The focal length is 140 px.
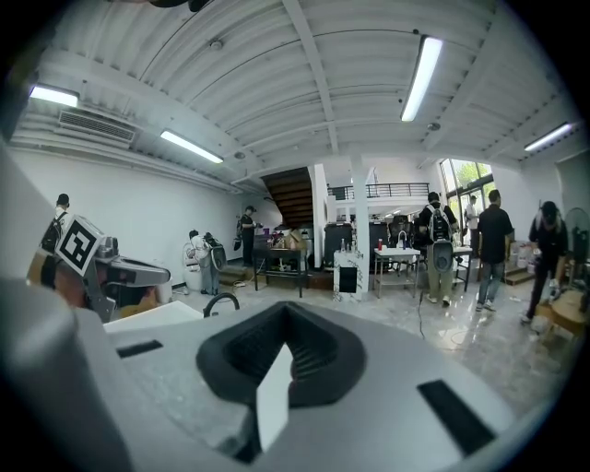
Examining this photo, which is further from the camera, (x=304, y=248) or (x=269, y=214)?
(x=269, y=214)

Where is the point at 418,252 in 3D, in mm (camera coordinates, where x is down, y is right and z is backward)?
(286, 2055, -1837)

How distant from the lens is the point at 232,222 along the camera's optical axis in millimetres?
4180

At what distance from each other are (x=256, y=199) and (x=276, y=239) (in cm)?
229.5

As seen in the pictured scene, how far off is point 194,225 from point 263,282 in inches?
85.65

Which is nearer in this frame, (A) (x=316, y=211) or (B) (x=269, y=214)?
(A) (x=316, y=211)

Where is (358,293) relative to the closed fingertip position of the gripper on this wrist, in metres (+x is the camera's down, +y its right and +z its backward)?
(0.884, 1.024, -1.902)

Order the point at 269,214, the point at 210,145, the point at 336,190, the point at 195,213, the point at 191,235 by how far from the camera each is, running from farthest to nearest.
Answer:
the point at 336,190 → the point at 269,214 → the point at 195,213 → the point at 191,235 → the point at 210,145

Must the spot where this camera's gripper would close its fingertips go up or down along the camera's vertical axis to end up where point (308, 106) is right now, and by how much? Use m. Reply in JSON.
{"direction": "up", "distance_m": 1.814}

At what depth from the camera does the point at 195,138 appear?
1818mm

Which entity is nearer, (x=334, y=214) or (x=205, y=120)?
(x=205, y=120)

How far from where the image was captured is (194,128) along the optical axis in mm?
1585

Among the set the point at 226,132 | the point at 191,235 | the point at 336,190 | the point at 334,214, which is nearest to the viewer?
the point at 226,132

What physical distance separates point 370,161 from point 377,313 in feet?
23.376

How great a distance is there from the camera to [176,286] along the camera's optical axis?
241.1cm

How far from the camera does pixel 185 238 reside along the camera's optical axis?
274.3cm

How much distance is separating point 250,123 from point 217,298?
2.361m

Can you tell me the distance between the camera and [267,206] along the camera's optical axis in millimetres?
5190

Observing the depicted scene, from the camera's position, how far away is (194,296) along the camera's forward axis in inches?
87.11

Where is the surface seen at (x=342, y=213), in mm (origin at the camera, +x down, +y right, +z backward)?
(-1223, 2749, -7648)

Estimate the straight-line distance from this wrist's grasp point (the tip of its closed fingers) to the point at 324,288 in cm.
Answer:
279.3

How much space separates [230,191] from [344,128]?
3.349 meters

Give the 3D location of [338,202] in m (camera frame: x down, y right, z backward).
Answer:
(-1.768, 2.421, -7.270)

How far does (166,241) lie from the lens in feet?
7.553

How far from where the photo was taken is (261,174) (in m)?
3.155

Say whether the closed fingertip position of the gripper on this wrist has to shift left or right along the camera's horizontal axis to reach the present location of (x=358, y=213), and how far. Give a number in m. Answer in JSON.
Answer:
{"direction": "right", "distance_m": 1.187}

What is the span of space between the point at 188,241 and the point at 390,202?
8922 mm
